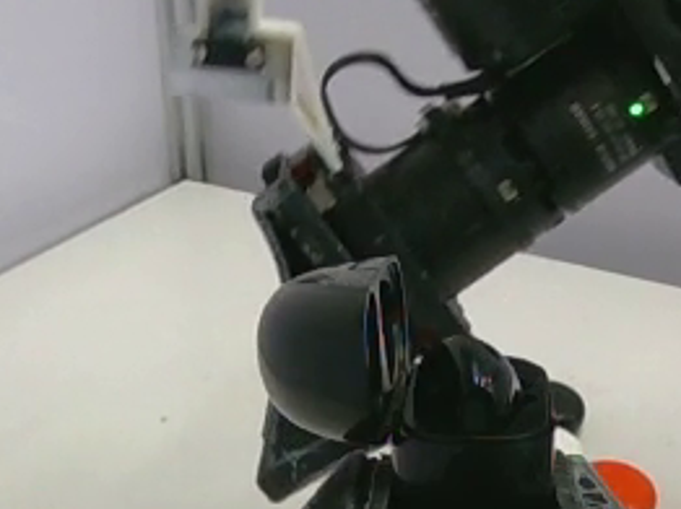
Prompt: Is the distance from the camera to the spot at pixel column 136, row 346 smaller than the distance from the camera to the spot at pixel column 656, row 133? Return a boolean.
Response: false

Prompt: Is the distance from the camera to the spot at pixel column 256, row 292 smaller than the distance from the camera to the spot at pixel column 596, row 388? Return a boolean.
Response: false

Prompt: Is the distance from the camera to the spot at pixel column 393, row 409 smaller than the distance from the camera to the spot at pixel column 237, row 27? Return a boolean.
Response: true

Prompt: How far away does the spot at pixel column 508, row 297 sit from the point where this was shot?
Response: approx. 30.8 inches

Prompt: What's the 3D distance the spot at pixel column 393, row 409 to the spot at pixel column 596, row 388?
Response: approx. 22.3 inches

